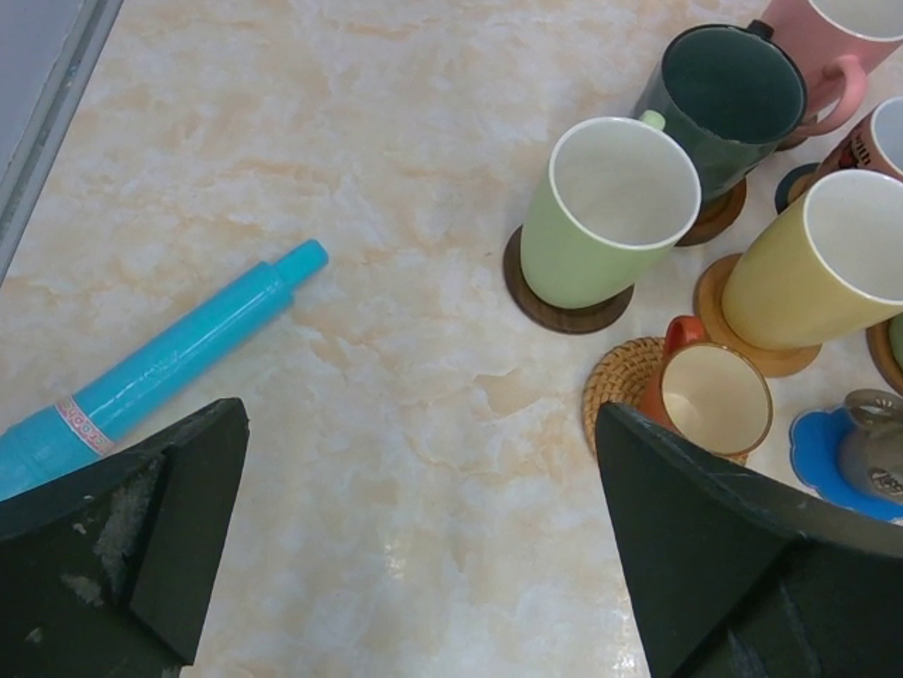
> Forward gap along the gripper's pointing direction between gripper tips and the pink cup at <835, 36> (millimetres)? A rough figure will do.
300 mm
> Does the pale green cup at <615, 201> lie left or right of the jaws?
Right
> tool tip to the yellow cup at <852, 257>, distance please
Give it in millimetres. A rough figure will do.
346 mm
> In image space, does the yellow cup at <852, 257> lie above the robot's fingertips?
Yes
